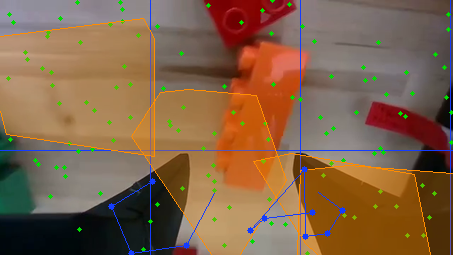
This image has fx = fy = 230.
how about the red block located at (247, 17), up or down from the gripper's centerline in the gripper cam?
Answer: Up.
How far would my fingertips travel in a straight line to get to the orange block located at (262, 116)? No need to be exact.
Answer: 1 inch.
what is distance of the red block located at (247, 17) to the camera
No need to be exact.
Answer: 4 inches.
